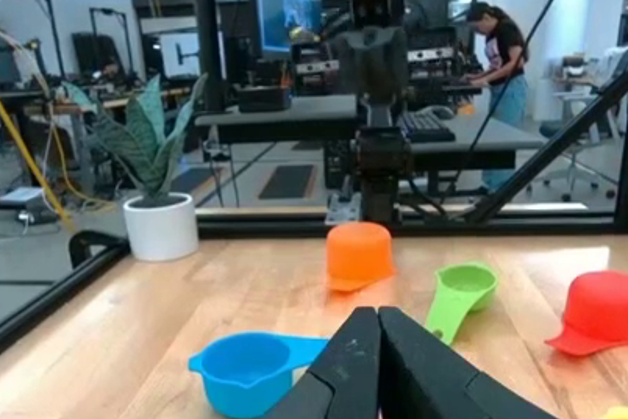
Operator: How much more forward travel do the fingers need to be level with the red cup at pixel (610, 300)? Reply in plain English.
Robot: Roughly 31.6 cm.
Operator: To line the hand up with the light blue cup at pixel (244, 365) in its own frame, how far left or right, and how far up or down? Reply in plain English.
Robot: Move 8.1 cm left and 17.2 cm down.
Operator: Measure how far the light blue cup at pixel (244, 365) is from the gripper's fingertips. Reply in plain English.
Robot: About 32.1 cm straight-line.
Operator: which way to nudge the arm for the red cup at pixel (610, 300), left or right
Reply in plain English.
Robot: Right, no doubt.
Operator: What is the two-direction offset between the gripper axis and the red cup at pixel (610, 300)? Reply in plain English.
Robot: It's 24.1 cm right and 14.2 cm down in the gripper's frame.
